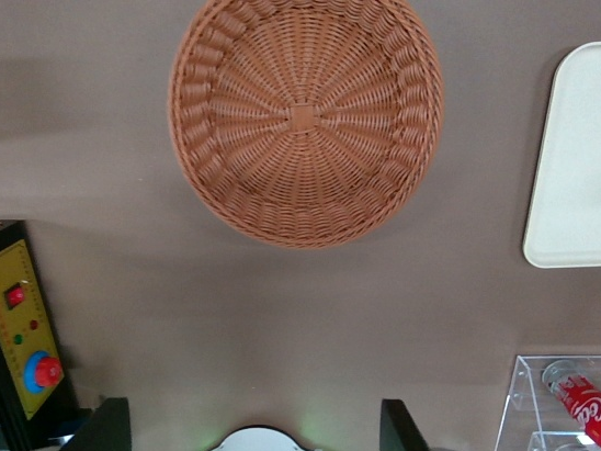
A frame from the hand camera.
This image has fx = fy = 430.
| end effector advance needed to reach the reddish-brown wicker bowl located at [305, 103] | 14 inches. |
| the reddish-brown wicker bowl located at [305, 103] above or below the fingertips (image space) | Above. |
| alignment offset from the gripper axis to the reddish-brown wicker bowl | Right 1 inch and up 7 inches. |
